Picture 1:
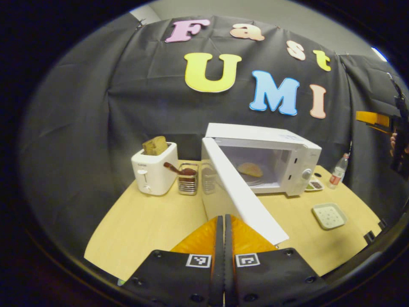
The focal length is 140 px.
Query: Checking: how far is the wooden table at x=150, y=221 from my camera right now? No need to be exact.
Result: approx. 0.37 meters
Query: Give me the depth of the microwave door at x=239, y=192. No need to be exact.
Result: approx. 0.17 meters
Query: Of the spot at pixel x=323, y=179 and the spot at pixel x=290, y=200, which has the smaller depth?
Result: the spot at pixel x=290, y=200
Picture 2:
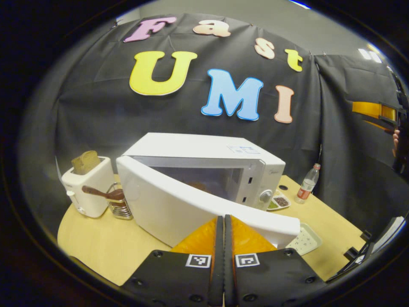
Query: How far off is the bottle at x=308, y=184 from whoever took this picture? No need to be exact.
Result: approx. 0.48 meters
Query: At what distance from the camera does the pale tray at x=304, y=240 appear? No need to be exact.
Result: approx. 0.28 meters
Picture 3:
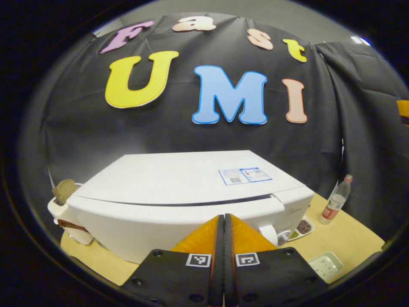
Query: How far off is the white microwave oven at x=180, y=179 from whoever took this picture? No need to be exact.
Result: approx. 0.25 meters
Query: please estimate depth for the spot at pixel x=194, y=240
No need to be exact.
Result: approx. 0.09 meters
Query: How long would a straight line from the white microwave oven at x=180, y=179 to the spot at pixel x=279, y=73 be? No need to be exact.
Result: approx. 0.82 meters
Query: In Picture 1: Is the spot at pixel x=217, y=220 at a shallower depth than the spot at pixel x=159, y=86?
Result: yes
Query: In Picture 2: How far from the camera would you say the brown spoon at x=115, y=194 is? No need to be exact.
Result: approx. 0.34 meters
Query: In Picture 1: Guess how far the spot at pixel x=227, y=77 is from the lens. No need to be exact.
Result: approx. 0.70 meters
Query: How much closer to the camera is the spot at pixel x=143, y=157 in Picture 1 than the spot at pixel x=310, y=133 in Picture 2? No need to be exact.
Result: 0.38 meters
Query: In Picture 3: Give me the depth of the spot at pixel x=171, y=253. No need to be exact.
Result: approx. 0.06 meters
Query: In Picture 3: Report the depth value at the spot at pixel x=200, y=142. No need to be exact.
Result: approx. 0.60 meters
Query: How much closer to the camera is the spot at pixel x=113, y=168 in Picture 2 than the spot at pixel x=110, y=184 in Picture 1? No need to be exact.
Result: 0.10 meters
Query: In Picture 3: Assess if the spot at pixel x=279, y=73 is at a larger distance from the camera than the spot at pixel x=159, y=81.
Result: yes
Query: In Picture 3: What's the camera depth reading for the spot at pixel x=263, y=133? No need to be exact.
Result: approx. 0.65 meters
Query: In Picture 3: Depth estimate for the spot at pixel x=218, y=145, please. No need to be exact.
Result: approx. 0.63 meters
